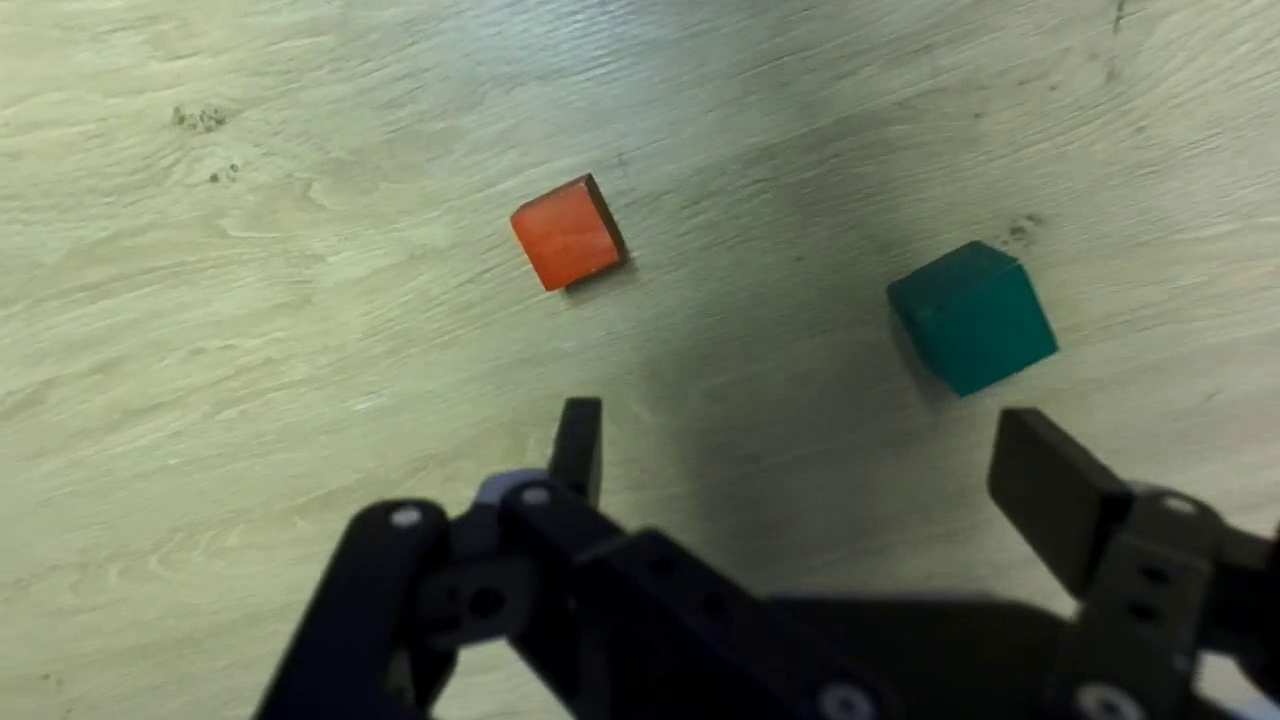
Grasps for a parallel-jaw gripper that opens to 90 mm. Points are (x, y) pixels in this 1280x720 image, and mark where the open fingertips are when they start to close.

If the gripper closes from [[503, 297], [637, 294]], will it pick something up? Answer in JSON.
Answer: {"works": false, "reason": "slips"}

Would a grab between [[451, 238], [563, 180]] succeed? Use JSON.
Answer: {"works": false, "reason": "finger_hits_object"}

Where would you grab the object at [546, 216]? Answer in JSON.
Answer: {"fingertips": [[514, 255], [628, 201]]}

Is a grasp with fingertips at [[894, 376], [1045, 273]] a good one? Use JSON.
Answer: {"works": true}

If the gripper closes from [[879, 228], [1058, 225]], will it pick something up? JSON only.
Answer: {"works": false, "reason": "slips"}

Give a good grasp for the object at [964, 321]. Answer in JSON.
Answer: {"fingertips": [[876, 323], [1049, 310]]}

